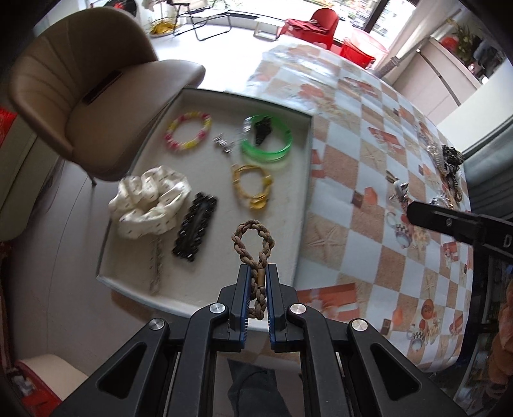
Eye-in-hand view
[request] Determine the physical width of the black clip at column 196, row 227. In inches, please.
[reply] around 1.2 in
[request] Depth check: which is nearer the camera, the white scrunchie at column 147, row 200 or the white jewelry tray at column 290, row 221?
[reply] the white scrunchie
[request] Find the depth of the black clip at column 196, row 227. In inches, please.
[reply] around 8.3 in
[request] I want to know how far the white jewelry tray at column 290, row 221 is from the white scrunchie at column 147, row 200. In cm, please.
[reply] around 16.9 cm
